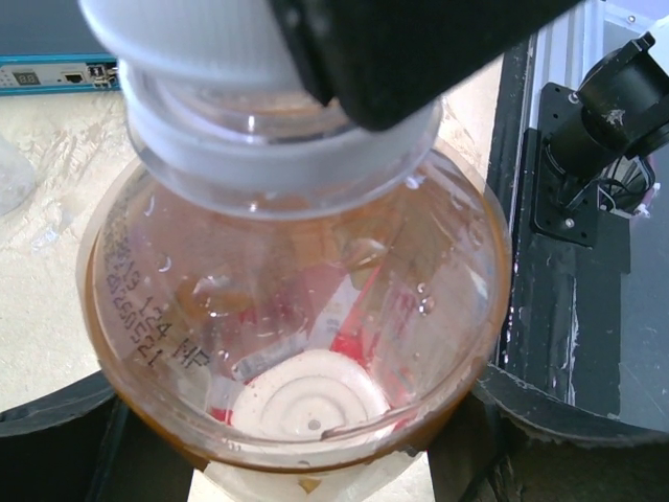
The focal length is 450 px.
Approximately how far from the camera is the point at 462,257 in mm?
80

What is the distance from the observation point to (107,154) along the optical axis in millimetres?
393

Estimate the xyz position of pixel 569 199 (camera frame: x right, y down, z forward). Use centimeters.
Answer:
(24.2, -5.3, 46.1)

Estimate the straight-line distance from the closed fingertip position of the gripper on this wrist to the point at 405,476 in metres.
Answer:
0.253

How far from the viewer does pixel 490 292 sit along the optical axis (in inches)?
3.11

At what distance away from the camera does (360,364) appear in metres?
0.076

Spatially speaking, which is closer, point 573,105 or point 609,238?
point 609,238

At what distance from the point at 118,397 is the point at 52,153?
37.7cm

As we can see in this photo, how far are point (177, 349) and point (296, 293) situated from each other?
0.021 meters

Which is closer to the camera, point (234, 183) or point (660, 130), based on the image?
point (234, 183)

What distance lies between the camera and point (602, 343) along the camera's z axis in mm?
415

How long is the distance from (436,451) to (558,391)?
0.334 meters

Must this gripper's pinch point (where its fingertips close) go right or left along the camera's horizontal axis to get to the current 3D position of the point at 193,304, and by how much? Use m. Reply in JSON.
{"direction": "left", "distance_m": 0.017}

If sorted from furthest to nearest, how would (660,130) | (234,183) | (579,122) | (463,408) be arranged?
(579,122) → (660,130) → (463,408) → (234,183)

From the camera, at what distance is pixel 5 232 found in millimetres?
352

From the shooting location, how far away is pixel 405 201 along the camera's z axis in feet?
0.261

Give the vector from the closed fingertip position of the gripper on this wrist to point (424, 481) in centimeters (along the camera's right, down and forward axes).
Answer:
(7.6, 15.3, 19.7)

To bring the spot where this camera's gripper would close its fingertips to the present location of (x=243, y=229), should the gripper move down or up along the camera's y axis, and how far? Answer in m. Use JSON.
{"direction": "up", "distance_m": 0.028}

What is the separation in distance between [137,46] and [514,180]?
47.7 centimetres

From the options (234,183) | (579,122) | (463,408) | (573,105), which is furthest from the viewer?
(573,105)

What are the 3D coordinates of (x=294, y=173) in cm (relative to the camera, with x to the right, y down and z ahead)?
(-0.6, -1.1, 6.3)

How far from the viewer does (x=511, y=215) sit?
459 millimetres

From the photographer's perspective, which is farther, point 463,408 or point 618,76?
point 618,76

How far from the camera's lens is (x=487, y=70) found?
528 millimetres

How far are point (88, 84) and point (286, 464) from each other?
17.10 inches

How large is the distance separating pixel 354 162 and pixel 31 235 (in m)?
0.377

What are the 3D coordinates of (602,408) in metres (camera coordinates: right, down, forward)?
(0.237, 0.139, 0.392)
